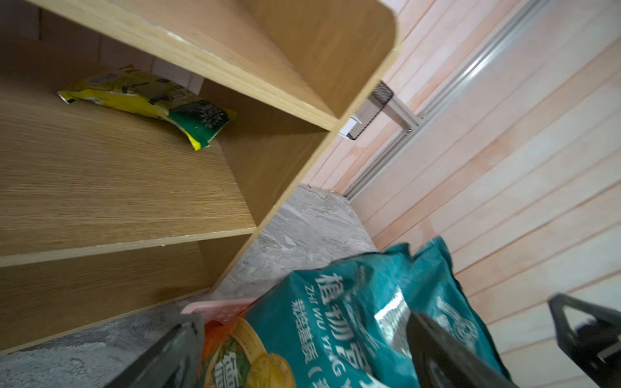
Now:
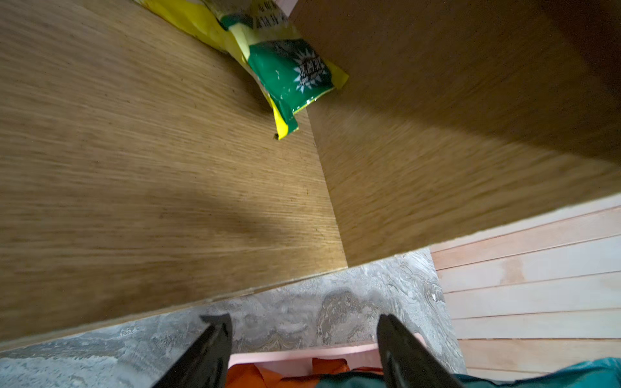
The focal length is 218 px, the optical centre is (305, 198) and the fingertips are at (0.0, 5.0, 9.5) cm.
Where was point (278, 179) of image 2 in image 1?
[200, 184]
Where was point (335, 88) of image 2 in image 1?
[231, 120]
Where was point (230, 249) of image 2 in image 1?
[171, 218]
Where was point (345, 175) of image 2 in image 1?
[245, 174]
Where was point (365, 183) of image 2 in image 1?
[253, 174]
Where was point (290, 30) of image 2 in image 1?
[193, 96]
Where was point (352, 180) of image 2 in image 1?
[249, 176]
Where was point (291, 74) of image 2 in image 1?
[199, 119]
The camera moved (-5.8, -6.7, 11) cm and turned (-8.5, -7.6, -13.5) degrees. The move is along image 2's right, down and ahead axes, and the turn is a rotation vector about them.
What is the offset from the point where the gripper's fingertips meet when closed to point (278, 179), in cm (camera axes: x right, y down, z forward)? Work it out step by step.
Same point in image 1: (200, 184)
Lens distortion: small
Corrected for the turn = (200, 184) rotated by (8.5, 7.6, 13.5) degrees = (241, 132)
Parallax in y = 132 - 179 = -47 px
Pixels from centre = 132 - 198 = -66 px
Depth = (focal length × move down - pixels from centre × move ahead) / parallax = (218 × (-6.7) - (-66) × 11) / (-47) = (-1460.6 - (-726)) / (-47) = -734.6 / (-47) = 15.6 cm
Right of the camera = (x - centre x) × depth / focal length = (278 - 305) × 15.6 / 218 = -1.9 cm
Down from the camera = (y - centre y) × depth / focal length = (179 - 198) × 15.6 / 218 = -1.4 cm
From the fingertips = (right, down, depth) - fingertips = (-1.9, -1.4, 15.6) - (0.0, 5.0, 9.5) = (-1.9, -6.4, 6.1) cm
Between the fingers? no
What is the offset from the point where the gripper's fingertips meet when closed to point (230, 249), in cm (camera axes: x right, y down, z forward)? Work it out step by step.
Same point in image 1: (171, 218)
Lens distortion: small
Corrected for the turn = (171, 218) rotated by (8.5, 7.6, 13.5) degrees = (210, 159)
Parallax in y = 159 - 249 = -90 px
Pixels from centre = 159 - 198 = -39 px
Depth = (focal length × move down - pixels from centre × move ahead) / parallax = (218 × (-6.7) - (-39) × 11) / (-90) = (-1460.6 - (-429)) / (-90) = -1031.6 / (-90) = 11.5 cm
Right of the camera ≈ -3.9 cm
Down from the camera ≈ 2.5 cm
From the fingertips = (right, down, depth) - fingertips = (-3.9, 2.5, 11.5) - (0.0, 5.0, 9.5) = (-3.9, -2.5, 2.0) cm
Between the fingers? no
